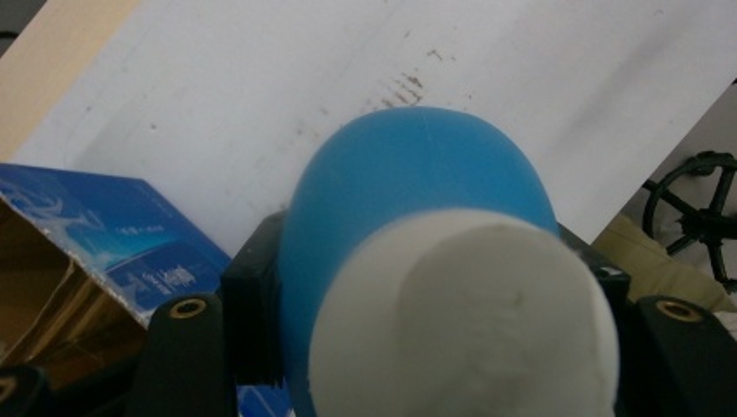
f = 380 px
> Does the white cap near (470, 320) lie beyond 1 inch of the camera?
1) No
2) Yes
2
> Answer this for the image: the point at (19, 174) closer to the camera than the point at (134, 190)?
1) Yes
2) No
1
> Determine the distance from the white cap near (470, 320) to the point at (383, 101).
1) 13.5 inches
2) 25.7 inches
1
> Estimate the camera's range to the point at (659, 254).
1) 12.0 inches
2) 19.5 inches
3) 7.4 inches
2
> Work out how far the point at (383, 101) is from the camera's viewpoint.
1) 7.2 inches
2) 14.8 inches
2
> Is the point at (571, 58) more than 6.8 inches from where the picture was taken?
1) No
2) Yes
2
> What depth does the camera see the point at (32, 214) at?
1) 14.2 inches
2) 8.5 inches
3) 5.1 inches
2
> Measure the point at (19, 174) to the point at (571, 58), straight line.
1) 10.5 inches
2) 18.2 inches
2
